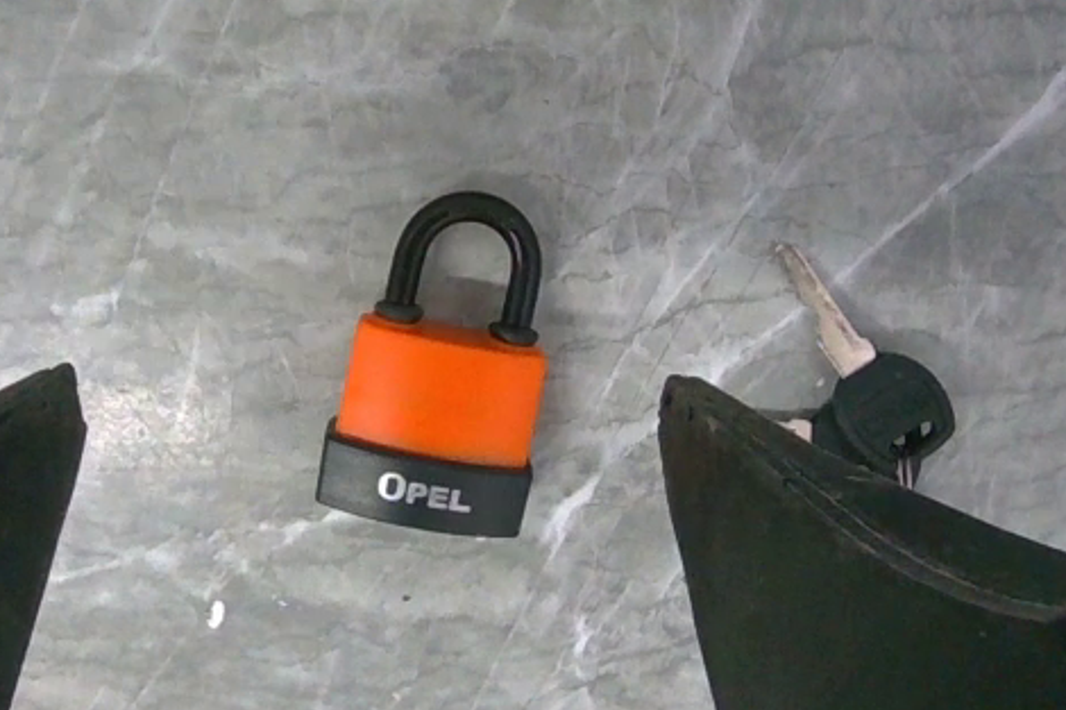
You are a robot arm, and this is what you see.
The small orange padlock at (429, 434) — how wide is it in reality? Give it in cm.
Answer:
Maybe 4.2 centimetres.
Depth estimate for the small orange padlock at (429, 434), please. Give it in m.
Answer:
0.209 metres from the camera.
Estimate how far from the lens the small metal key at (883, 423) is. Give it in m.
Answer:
Roughly 0.213 metres from the viewpoint.
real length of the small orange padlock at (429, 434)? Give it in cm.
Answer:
Looks like 7.3 centimetres.
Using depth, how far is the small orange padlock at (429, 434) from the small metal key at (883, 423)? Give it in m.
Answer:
About 0.099 metres apart.
